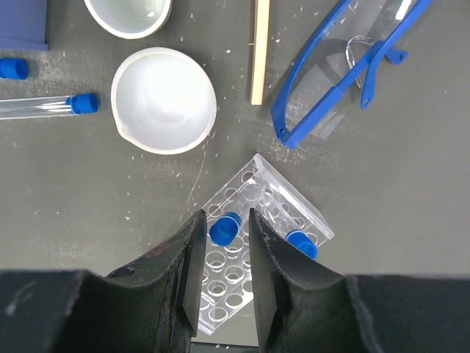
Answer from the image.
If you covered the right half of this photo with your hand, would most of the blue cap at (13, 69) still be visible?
yes
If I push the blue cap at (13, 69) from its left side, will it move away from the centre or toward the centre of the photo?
toward the centre
